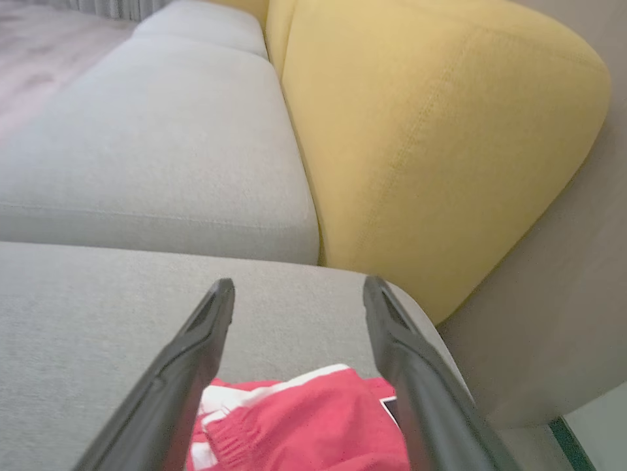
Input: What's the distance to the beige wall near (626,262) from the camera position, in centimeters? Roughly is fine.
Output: Around 44 centimeters.
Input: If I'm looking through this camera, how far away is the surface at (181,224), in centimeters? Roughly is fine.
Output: Depth: 48 centimeters.
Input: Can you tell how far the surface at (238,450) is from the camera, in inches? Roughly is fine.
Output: About 7 inches from the camera.
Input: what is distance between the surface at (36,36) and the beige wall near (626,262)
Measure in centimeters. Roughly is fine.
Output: The distance is about 304 centimeters.
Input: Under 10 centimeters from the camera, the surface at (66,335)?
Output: no
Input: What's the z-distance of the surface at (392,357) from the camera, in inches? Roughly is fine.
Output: Approximately 3 inches.
